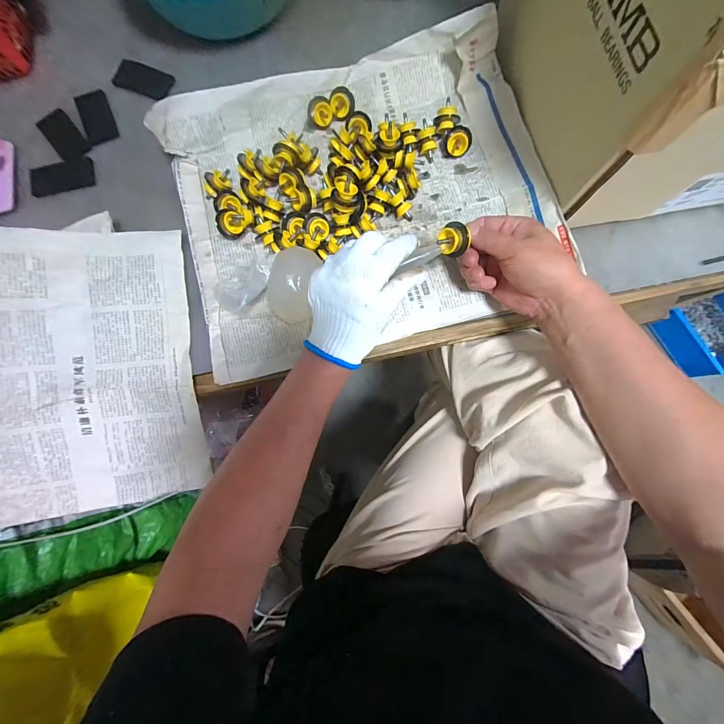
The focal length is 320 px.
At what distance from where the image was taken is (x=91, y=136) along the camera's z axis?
1.448 ft

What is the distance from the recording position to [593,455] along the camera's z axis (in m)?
0.314

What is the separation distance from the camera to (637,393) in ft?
0.907

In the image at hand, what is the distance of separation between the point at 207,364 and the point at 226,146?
294 millimetres

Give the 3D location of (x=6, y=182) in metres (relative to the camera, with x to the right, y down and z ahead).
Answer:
(-0.475, -0.239, 0.425)

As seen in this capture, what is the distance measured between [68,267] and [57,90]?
30.8 centimetres

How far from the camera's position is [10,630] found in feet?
1.424

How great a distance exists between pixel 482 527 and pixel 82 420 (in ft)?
1.601

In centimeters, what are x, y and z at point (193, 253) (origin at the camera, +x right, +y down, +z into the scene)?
(-21.4, -13.8, 40.4)

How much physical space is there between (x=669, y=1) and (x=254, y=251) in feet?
1.354

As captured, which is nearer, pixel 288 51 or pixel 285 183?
pixel 285 183

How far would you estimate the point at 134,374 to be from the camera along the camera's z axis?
1.243 ft

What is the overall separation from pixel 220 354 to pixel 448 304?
281 millimetres

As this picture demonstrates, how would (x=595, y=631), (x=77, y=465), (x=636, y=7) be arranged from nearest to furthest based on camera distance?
1. (x=636, y=7)
2. (x=595, y=631)
3. (x=77, y=465)

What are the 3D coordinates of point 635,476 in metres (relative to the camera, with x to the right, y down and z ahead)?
(0.245, 0.103, 0.286)

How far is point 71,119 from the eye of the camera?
44.3cm

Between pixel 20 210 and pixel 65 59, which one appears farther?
pixel 65 59

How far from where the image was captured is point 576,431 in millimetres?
320

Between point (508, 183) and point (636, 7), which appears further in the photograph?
point (508, 183)

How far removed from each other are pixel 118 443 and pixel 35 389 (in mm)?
104

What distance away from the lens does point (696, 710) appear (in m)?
0.363

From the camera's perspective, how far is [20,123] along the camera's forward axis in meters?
0.438

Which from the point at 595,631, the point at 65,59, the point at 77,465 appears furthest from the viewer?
the point at 65,59
